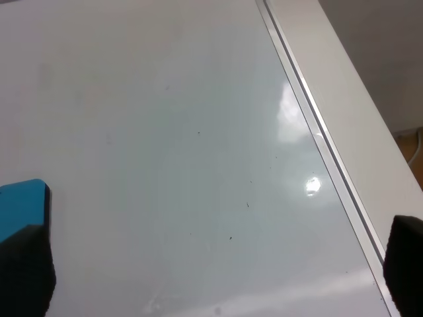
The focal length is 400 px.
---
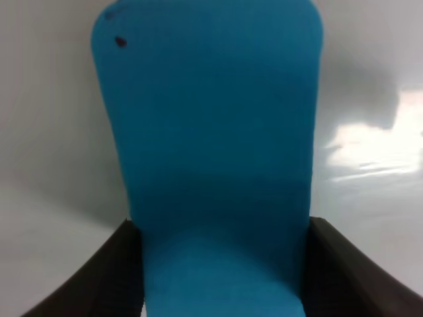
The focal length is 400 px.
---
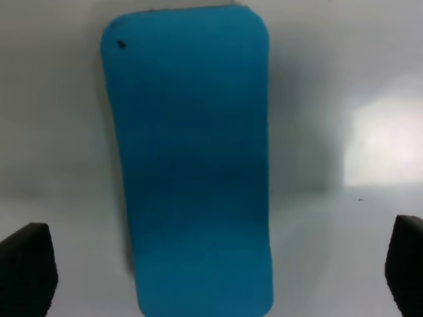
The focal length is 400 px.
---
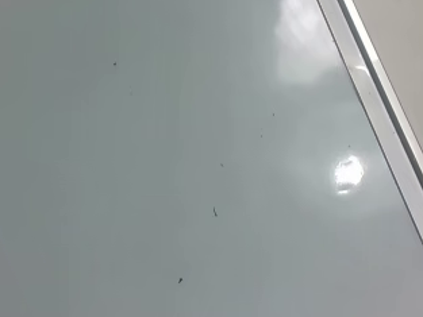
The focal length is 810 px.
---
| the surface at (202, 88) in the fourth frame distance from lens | 423 mm. |
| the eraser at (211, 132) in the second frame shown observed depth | 105 mm. |
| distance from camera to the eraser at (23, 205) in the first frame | 390 mm. |
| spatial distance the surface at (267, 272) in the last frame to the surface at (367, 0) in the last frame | 176 mm. |
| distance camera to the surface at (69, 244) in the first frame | 370 mm. |
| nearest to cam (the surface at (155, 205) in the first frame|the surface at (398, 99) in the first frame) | The surface at (155, 205) in the first frame. |
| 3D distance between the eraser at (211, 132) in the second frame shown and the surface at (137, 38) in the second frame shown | 30 mm. |
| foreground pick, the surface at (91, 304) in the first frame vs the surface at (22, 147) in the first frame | The surface at (91, 304) in the first frame. |
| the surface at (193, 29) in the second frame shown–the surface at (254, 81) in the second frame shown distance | 20 mm. |
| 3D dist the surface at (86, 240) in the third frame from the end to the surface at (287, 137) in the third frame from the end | 79 mm. |
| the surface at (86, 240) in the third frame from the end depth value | 139 mm. |
